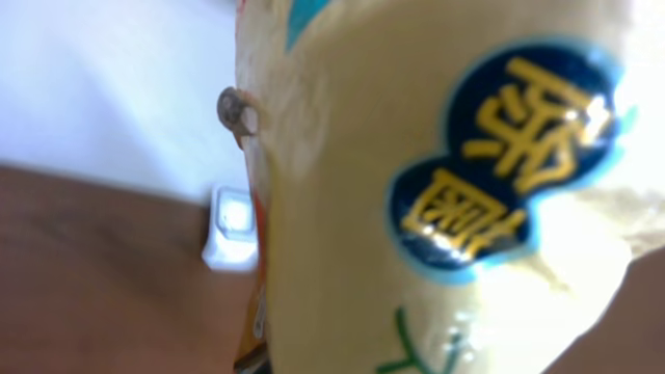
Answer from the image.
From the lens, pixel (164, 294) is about 510 millimeters away.
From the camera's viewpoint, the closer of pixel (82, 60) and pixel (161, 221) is pixel (82, 60).
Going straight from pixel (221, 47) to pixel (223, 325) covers 420 millimeters.
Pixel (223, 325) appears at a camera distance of 532 millimeters.
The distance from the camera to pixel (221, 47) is 469 millimeters.
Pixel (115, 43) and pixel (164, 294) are 358 millimeters apart.
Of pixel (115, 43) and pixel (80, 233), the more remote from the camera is pixel (80, 233).
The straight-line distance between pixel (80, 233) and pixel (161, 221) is 117 millimeters.
